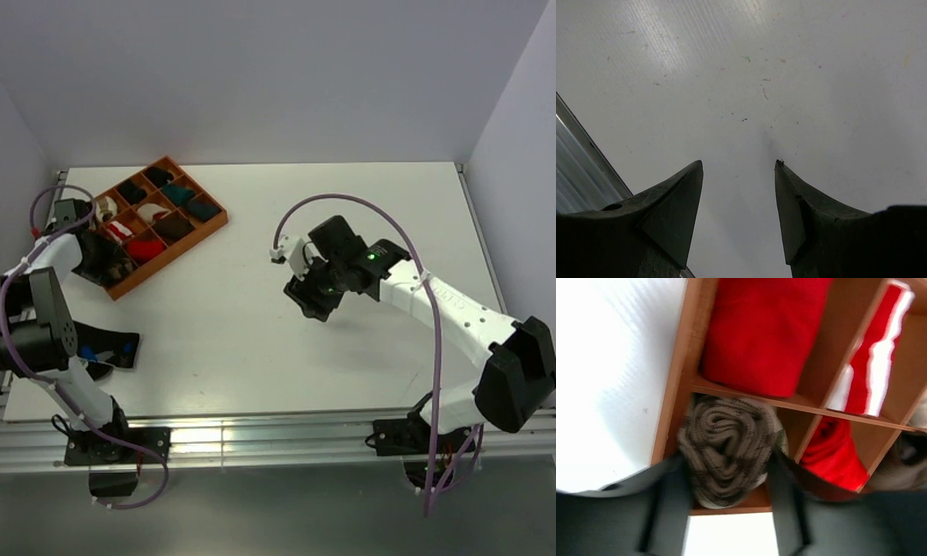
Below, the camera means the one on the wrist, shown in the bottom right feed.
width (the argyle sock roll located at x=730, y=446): 0.048 metres
